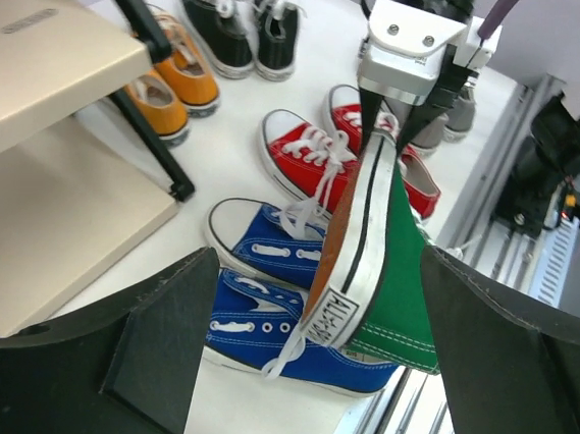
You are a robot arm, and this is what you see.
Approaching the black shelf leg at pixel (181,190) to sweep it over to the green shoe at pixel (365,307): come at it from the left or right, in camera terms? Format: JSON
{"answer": "left"}
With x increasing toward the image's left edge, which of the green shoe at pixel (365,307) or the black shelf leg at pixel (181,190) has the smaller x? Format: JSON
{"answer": "the green shoe"}
